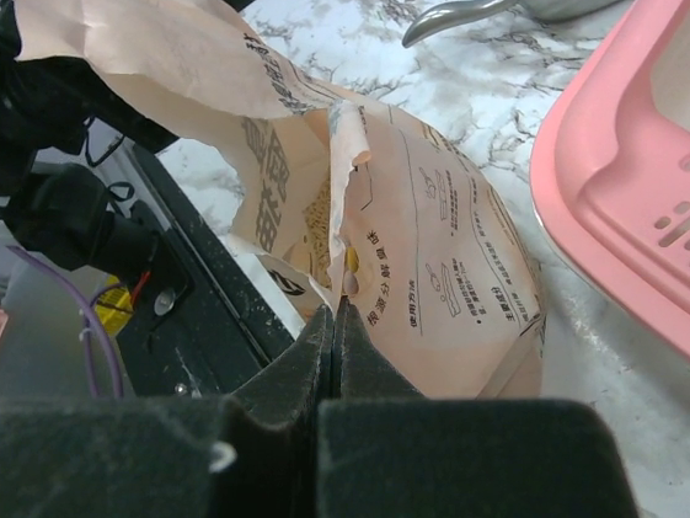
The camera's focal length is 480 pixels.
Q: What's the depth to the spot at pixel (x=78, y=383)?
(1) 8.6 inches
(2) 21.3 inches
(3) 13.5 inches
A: 2
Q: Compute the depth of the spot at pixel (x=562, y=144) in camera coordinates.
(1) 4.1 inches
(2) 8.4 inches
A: 2
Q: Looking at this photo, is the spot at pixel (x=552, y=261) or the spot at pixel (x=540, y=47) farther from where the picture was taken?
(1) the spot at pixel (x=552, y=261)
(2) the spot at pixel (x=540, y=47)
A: 2
